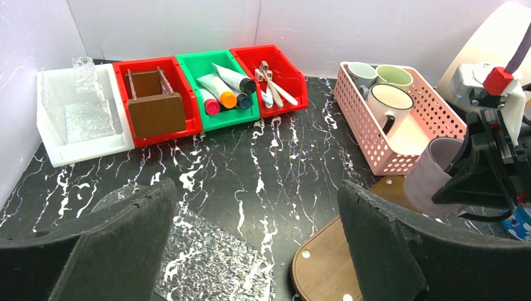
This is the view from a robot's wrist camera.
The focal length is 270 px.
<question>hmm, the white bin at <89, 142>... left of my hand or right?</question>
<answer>Looks like left.</answer>
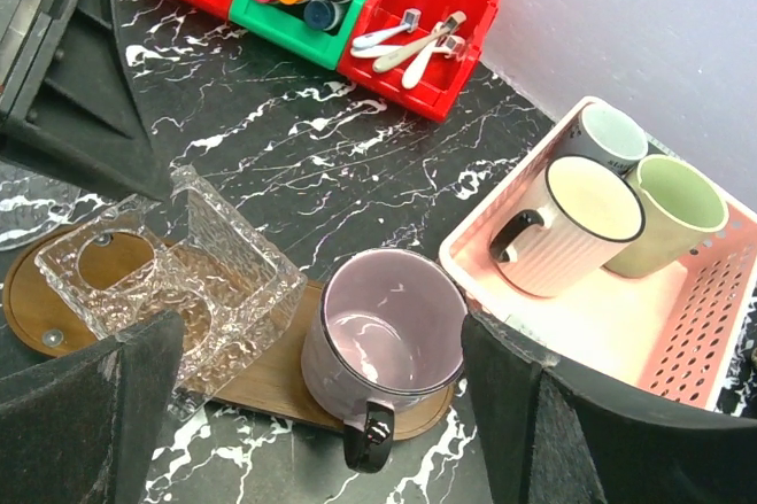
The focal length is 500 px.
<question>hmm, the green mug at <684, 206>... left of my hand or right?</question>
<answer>Looks like right.</answer>
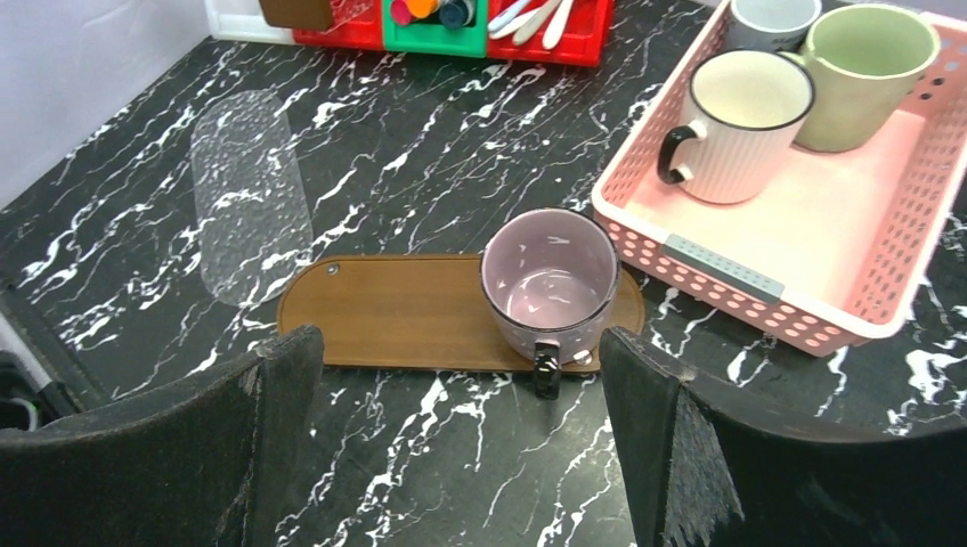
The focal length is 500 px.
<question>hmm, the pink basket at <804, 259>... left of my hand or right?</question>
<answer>Looks like right.</answer>
